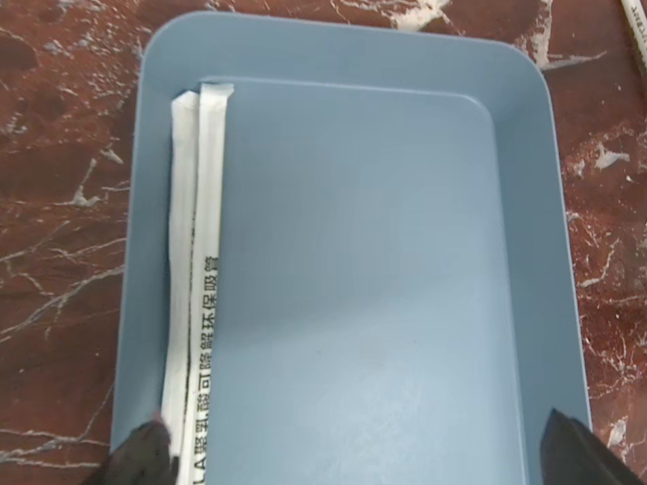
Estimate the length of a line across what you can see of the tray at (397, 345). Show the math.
Actual size: about 18.8 cm
Opposite edges: (123, 295), (578, 330)
Apparent size = sqrt((578 - 123)^2 + (330 - 295)^2) = 456 px
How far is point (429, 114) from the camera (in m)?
0.25
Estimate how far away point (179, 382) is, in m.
0.19
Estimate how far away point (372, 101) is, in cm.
24.3
